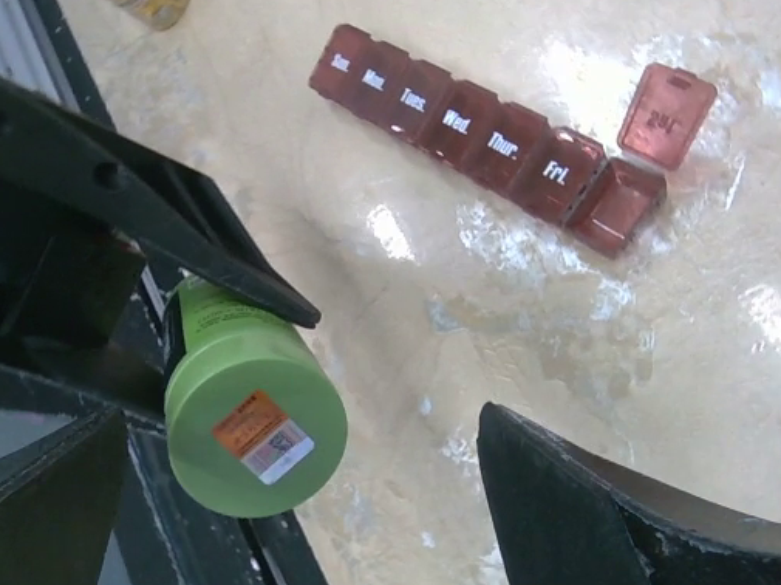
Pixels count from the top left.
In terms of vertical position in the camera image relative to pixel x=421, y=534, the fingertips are further up.
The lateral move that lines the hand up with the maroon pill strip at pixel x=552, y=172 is 11 centimeters right.
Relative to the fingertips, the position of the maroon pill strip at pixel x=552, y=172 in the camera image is higher.
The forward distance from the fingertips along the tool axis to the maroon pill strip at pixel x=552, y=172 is 15 centimeters.
